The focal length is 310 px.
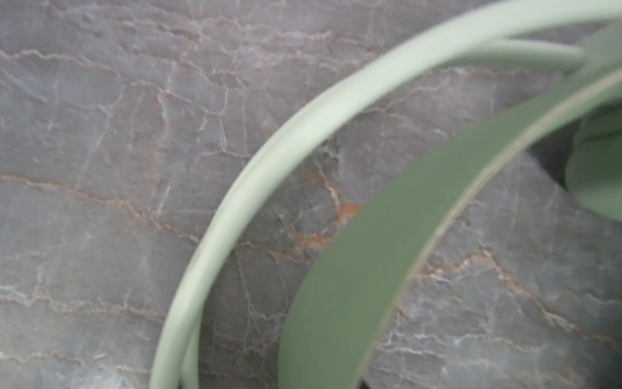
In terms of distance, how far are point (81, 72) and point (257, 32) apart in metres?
0.056

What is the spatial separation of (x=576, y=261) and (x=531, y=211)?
0.081 ft

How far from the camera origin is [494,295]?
0.394ft

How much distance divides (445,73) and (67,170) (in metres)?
0.127

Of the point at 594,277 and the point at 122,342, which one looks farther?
the point at 594,277

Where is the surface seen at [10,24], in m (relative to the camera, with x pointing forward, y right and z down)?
(0.081, -0.090, -0.048)

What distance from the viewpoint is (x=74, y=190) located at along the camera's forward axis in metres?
0.084

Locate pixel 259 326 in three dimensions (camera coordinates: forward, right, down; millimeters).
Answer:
(98, -17, 40)

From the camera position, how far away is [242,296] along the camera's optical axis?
9.7 centimetres

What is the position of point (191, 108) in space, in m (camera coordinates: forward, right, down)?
(0.095, -0.038, -0.025)

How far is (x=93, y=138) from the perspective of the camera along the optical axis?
8.6 cm

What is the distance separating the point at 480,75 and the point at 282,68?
0.228 feet

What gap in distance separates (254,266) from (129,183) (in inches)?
1.80

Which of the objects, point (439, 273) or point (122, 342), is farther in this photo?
point (439, 273)

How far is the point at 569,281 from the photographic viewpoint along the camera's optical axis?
0.128 meters

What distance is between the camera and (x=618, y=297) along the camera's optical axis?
133 millimetres

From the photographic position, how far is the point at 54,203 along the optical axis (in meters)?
0.083

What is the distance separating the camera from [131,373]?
0.087 metres

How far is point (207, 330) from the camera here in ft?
0.307

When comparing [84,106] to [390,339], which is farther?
[390,339]

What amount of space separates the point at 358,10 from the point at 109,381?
13.7cm
